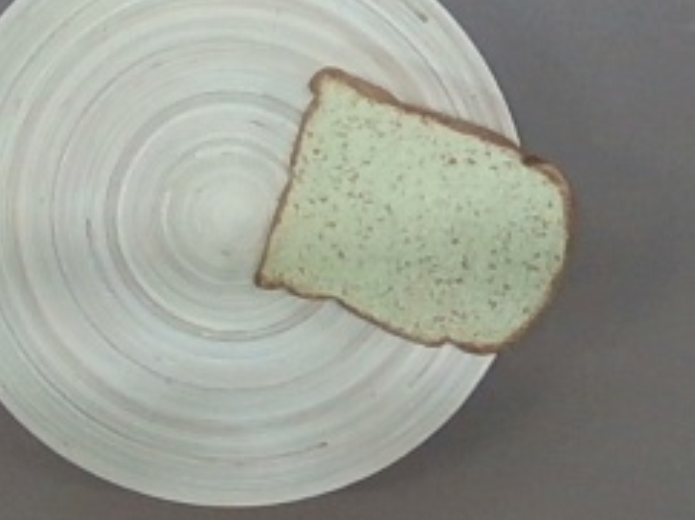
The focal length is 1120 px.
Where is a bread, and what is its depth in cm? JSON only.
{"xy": [417, 216], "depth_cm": 54.2}
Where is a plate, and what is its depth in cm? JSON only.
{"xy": [130, 101], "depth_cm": 56.8}
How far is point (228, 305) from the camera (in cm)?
59.4
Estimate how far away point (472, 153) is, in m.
0.527
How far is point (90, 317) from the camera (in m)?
0.589
